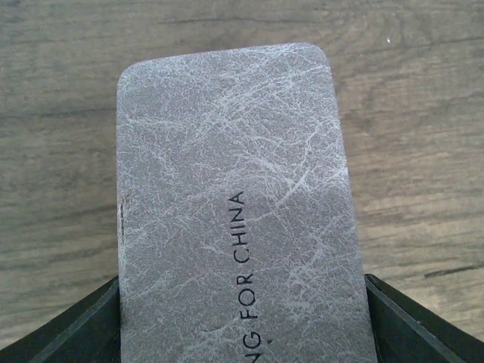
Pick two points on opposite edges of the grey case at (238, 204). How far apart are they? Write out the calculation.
Physical size ~ 6.3 cm
Endpoints: (118, 208), (351, 202)
Size in the image = sqrt((351 - 118)**2 + (208 - 202)**2) = 233 px
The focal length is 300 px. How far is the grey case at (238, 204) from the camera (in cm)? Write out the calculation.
Depth = focal length * physical size / size in the image = 300 * 6.3 / 233 = 8.1 cm
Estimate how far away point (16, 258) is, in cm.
13.3
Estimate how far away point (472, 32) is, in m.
0.153
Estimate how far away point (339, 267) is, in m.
0.075
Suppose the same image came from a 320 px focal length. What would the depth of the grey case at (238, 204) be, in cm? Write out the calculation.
Depth = focal length * physical size / size in the image = 320 * 6.3 / 233 = 8.7 cm
